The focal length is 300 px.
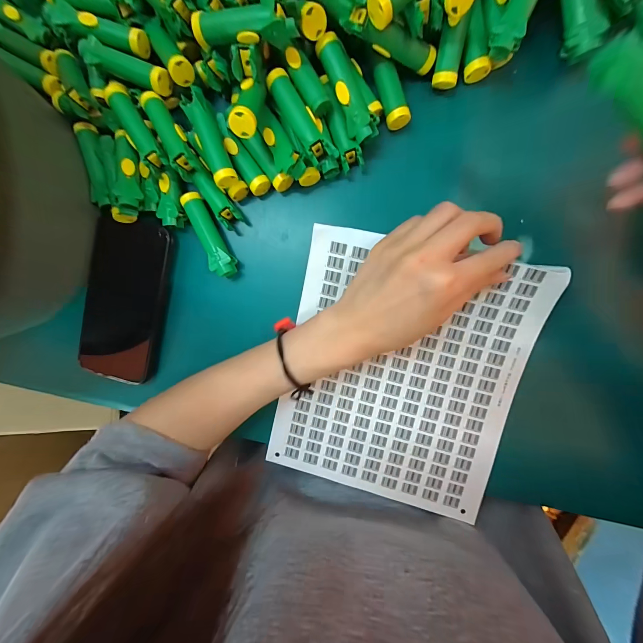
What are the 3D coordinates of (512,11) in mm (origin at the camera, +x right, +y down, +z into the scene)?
(139, -225, 214)

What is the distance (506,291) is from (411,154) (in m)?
0.151

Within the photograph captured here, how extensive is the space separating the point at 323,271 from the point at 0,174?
0.738 ft

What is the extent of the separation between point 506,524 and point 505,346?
170mm

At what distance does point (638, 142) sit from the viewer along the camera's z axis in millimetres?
172

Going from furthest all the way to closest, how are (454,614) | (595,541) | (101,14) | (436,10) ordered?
(595,541)
(101,14)
(436,10)
(454,614)

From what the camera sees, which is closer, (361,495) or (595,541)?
(361,495)

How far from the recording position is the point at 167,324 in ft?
1.005

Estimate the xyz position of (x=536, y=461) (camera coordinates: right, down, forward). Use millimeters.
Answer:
(286, 186, 393)

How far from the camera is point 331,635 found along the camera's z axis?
171 mm

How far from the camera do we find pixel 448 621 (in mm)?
182

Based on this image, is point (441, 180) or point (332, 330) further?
point (441, 180)

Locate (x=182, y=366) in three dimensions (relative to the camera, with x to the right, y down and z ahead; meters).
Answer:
(-0.159, 0.052, 0.339)

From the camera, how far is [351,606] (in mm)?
186

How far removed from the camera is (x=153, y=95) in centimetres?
25.9

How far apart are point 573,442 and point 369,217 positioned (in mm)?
360

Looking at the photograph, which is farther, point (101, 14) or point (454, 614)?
point (101, 14)

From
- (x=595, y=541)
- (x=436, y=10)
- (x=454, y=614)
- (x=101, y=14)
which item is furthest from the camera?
(x=595, y=541)

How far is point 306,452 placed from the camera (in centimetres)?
29.9

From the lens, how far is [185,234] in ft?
0.980

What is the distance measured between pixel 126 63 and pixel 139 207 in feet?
0.397

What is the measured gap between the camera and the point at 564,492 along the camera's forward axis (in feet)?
1.190

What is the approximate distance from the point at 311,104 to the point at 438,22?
0.105m
